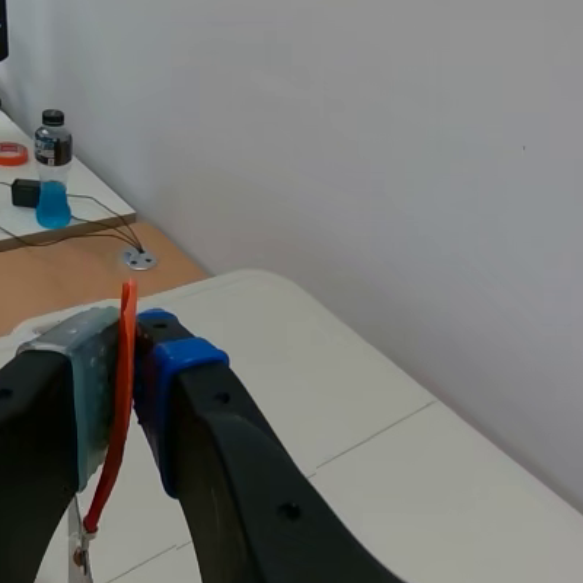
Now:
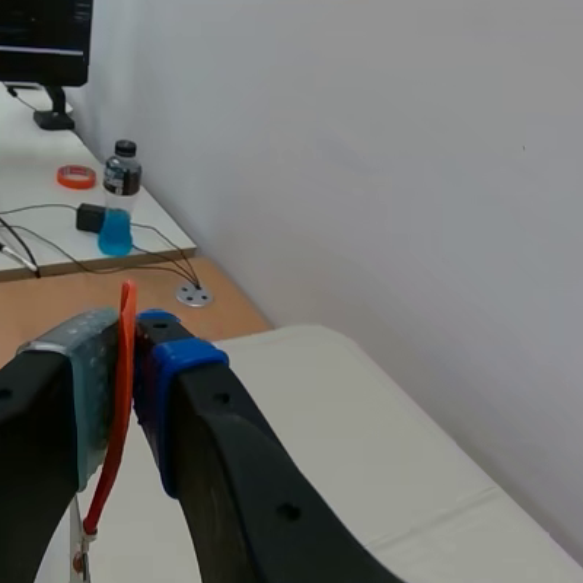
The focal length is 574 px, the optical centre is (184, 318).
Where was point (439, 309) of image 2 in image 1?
[368, 243]
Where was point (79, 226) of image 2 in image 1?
[15, 202]
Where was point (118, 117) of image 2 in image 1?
[44, 89]
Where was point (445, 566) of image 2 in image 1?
[387, 471]
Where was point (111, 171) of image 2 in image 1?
[41, 142]
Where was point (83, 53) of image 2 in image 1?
[1, 25]
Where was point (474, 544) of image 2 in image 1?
[412, 449]
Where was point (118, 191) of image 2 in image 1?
[50, 162]
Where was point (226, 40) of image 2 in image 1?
out of view
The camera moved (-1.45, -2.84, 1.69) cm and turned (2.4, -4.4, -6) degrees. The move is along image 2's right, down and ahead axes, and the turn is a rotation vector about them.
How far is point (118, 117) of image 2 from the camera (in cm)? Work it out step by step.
In image 1: (44, 89)
Lens distortion: small
Corrected for the turn = (44, 89) rotated by (-2.4, 4.4, 6) degrees = (114, 109)
Disparity in y = 109 - 117 = -8 px, too small to triangulate
Estimated depth ≈ 145.8 cm
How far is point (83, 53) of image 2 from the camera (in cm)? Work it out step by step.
In image 1: (1, 25)
Lens distortion: small
Corrected for the turn = (1, 25) rotated by (-2.4, 4.4, 6) degrees = (80, 45)
Disparity in y = 45 - 53 = -8 px, too small to triangulate
Estimated depth ≈ 133.6 cm
